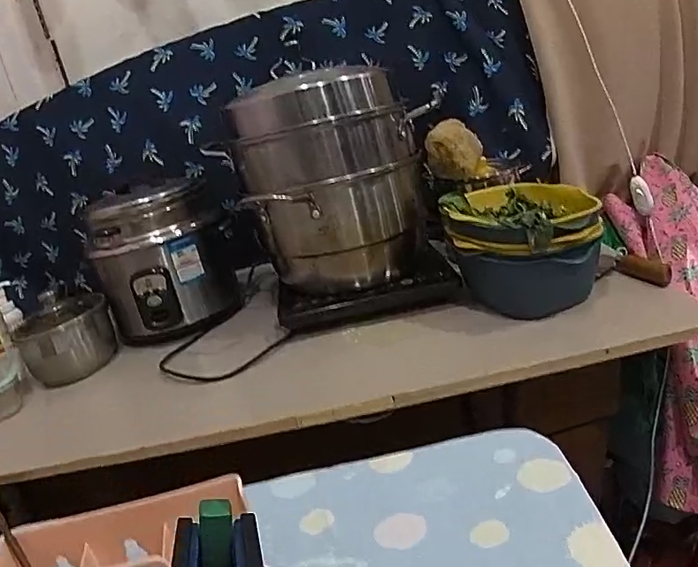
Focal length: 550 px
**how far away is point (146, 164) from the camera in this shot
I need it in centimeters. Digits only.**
107.4

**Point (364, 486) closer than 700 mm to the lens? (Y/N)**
Y

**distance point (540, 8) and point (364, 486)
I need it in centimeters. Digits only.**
91.7

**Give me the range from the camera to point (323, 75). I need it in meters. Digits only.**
0.727

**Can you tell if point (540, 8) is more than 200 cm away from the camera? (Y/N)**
N

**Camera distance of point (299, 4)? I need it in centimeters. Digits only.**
100.7

